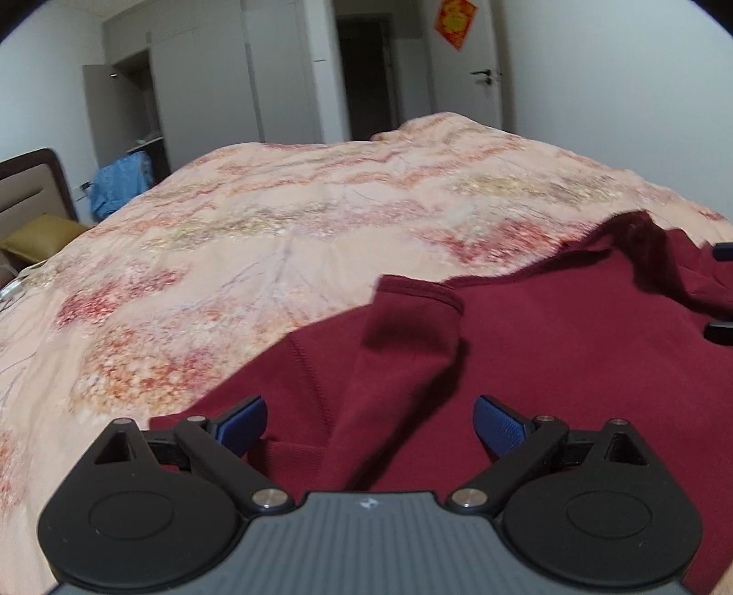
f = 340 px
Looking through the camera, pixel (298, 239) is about 40.6 centimetres away.
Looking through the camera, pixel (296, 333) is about 20.5 centimetres away.
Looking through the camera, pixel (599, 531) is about 4.4 centimetres away.
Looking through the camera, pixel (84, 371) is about 20.8 centimetres away.
